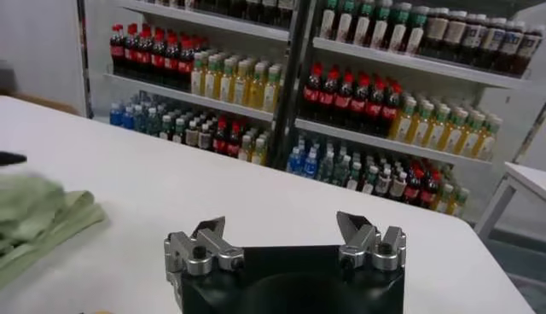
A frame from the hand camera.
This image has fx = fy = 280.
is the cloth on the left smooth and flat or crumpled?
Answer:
crumpled, with soft folds
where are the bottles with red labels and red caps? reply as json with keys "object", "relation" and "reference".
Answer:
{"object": "bottles with red labels and red caps", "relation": "on", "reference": "shelves"}
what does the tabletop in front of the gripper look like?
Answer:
it's a plain white tabletop with a rounded corner.
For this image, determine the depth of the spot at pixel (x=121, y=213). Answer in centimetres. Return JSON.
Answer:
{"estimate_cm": 42.3}
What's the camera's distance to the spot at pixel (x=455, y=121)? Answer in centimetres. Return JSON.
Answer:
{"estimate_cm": 122.2}
